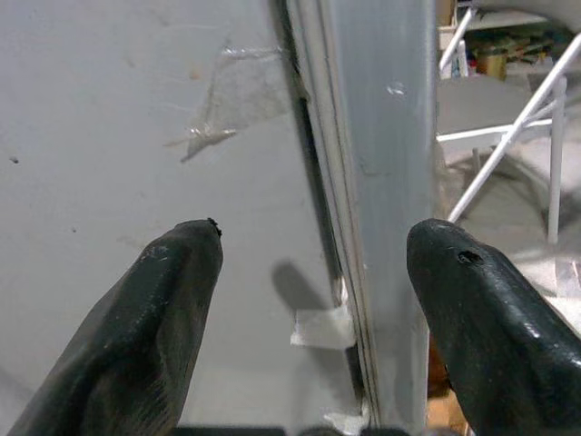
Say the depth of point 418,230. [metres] Approx. 0.100 metres.
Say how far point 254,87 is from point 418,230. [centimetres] Approx. 7.0 centimetres.
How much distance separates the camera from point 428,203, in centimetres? Approx. 13.8 centimetres.
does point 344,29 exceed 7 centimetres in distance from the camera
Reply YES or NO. YES.
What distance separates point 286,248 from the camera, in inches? Approx. 6.5 inches.
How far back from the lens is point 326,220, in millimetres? Approx. 151 millimetres.
